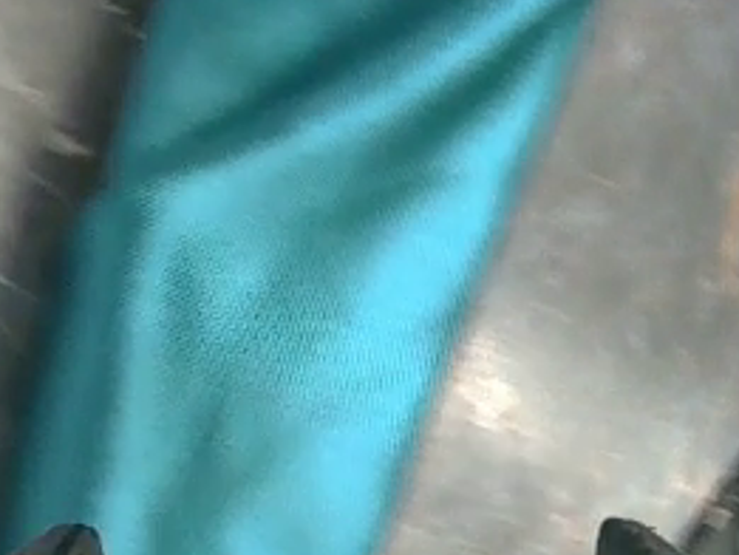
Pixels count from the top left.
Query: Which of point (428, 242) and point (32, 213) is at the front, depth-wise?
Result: Point (32, 213)
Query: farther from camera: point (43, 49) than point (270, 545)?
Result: No
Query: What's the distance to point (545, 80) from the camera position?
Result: About 22.8 cm
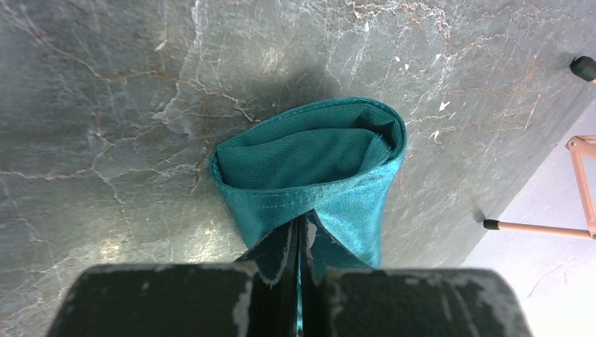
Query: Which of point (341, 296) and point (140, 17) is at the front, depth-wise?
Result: Point (341, 296)
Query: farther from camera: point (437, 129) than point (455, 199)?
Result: No
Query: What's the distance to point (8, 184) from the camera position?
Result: About 7.5 cm
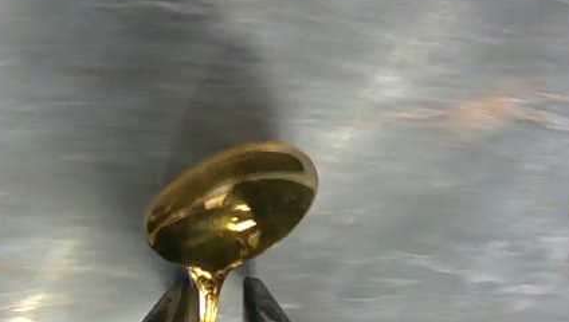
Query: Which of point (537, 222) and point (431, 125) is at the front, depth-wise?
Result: Point (431, 125)
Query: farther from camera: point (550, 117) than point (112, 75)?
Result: Yes
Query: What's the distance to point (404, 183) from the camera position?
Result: About 14.2 cm
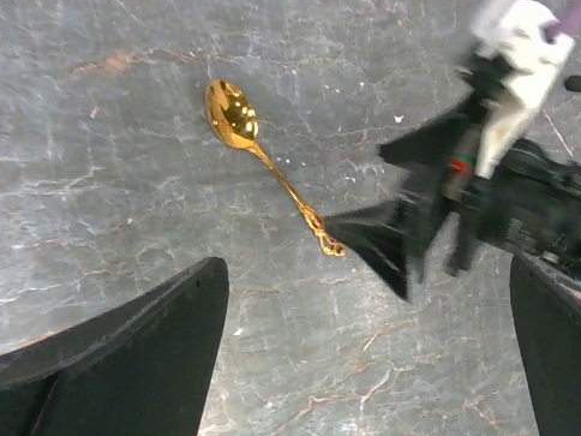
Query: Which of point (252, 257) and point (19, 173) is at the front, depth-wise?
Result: Point (19, 173)
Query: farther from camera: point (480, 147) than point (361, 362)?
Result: No
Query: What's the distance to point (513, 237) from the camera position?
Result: About 25.8 cm
